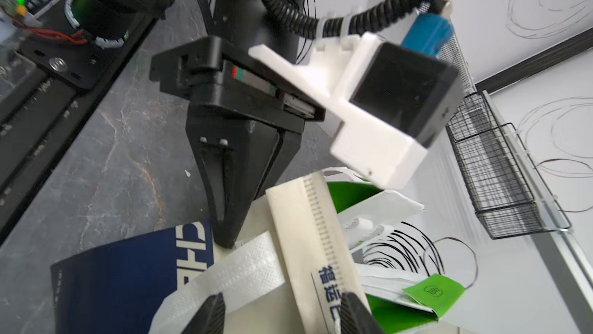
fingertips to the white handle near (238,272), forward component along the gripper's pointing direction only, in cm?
Approx. 2.8 centimetres.

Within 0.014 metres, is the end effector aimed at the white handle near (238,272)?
Nope.

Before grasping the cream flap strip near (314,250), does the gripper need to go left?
Nope.

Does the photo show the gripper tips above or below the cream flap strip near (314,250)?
Below.

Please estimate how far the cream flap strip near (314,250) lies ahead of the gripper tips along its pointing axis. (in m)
Approx. 0.025 metres.

